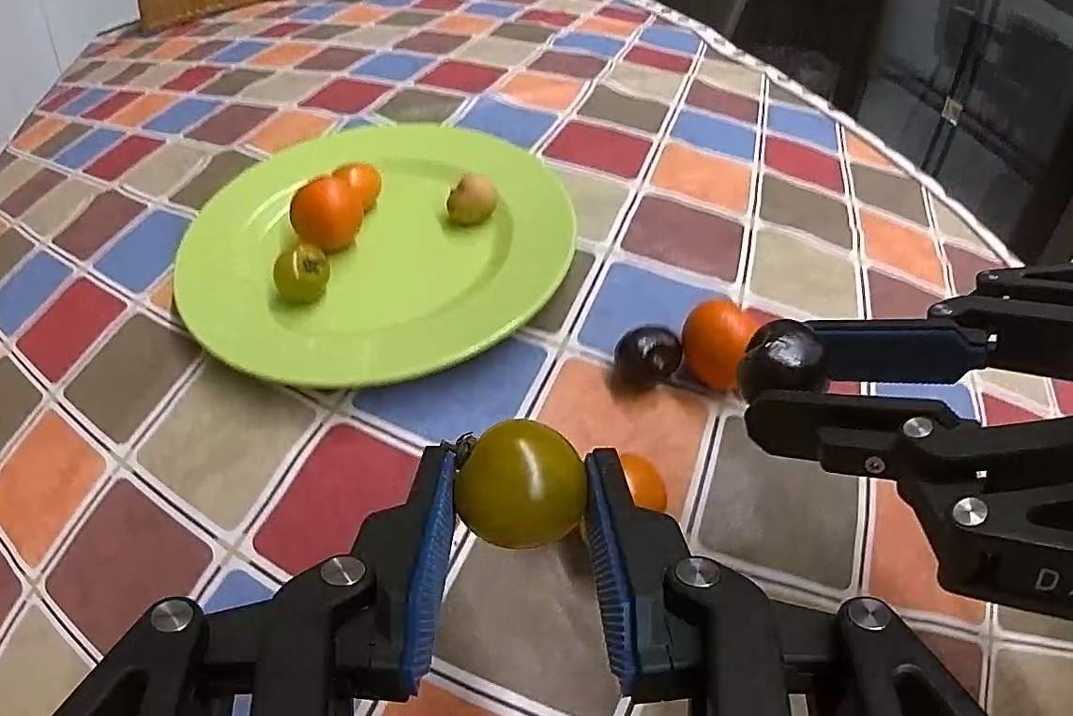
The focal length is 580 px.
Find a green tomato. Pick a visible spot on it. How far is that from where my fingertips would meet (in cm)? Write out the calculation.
Where the fingertips would meet: pixel (518, 468), depth ≈ 13.1 cm
Green tomato: pixel (521, 481), depth ≈ 11.0 cm
Ahead = object depth - fingertip depth = 11.0 - 13.1 = -2.1 cm
Right of the fingertips ≈ 0.1 cm
Down from the fingertips ≈ -0.3 cm
Distance = √(ahead² + right² + down²) = √((-2.1)² + 0.1² + (-0.3)²) = 2.1 cm
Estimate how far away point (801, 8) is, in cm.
194.2
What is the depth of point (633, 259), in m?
0.313
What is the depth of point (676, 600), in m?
0.075
